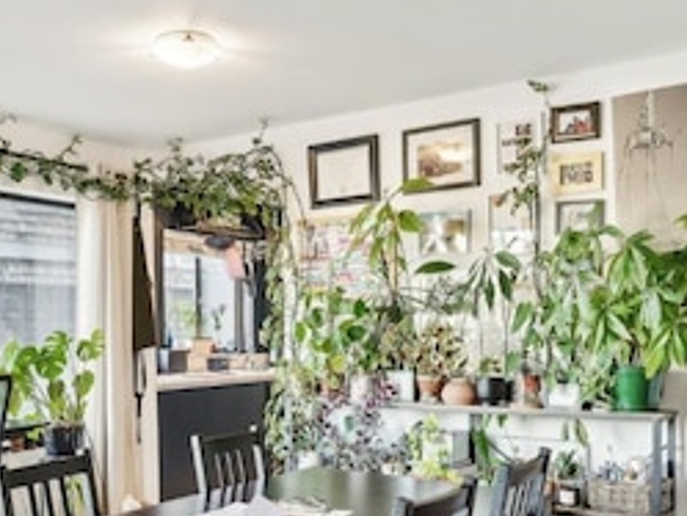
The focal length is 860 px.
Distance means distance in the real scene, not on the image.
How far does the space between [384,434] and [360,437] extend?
129mm

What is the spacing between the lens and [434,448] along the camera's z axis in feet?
13.1

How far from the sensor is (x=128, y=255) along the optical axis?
517 centimetres

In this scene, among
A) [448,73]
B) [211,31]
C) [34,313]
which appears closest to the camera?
[211,31]

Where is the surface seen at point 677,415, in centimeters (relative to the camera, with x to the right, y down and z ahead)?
(145, 70, 386)

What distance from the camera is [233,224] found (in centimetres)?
585

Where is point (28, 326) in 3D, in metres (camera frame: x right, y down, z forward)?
(-1.88, 0.42, 4.95)

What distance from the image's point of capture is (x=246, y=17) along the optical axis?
332cm

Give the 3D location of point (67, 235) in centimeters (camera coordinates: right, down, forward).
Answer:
(-173, -13, 524)

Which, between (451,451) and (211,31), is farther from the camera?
(451,451)

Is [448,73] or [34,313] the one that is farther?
[34,313]

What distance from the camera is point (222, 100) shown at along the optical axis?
4469 millimetres

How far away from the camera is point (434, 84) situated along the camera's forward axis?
434 cm

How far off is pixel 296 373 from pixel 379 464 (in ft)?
2.36

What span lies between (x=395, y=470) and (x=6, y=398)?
1960mm

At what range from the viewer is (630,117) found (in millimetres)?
4086

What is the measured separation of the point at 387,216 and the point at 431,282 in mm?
422

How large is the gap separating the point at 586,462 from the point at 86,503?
2.47m

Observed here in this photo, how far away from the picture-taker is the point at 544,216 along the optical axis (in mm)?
4291

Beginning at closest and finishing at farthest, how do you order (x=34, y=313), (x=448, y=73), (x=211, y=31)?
1. (x=211, y=31)
2. (x=448, y=73)
3. (x=34, y=313)

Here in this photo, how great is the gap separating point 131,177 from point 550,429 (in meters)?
2.92

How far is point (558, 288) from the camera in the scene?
3.99 m

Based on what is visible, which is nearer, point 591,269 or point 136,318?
point 591,269
